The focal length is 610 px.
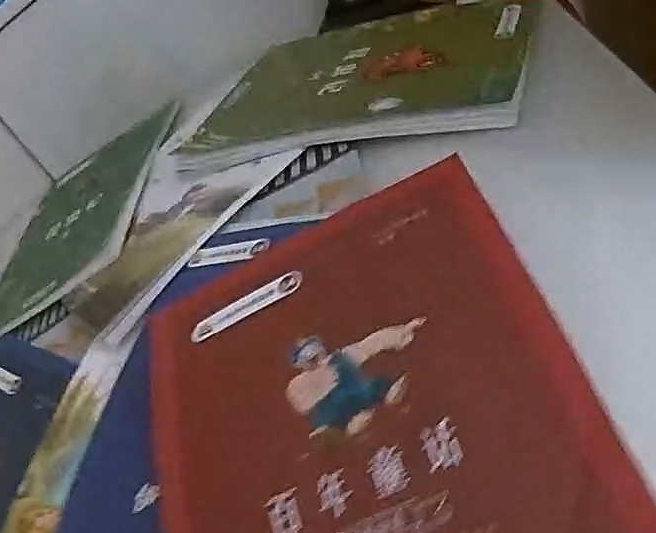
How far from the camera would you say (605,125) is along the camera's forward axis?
0.906 ft

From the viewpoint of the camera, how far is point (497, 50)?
0.351 metres

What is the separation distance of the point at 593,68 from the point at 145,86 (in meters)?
0.389

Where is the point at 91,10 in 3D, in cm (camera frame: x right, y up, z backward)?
(-21.6, 23.2, -47.9)

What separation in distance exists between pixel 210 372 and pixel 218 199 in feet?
0.441

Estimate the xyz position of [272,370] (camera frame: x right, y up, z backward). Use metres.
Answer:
(-0.022, -0.040, -0.240)

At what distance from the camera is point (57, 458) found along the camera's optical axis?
0.285 m

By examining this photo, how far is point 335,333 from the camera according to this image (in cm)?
23.7

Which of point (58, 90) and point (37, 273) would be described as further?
point (58, 90)

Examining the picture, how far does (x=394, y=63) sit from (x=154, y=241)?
0.601ft

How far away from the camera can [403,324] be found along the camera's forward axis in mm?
225

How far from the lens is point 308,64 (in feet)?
1.430

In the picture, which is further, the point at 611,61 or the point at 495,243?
the point at 611,61

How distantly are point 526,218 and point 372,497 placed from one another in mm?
138

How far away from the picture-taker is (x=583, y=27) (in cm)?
35.2

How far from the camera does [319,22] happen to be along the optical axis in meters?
0.511

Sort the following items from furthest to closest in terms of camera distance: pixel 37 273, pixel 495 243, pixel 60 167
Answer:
pixel 60 167 → pixel 37 273 → pixel 495 243

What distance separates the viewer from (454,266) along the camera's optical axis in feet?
0.760

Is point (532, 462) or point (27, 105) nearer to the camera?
point (532, 462)

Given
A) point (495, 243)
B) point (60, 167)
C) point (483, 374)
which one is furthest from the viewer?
point (60, 167)

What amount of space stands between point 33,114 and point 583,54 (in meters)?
0.476

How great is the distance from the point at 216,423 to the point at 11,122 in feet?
1.494

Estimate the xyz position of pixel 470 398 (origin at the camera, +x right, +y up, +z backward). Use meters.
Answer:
(0.046, -0.043, -0.191)
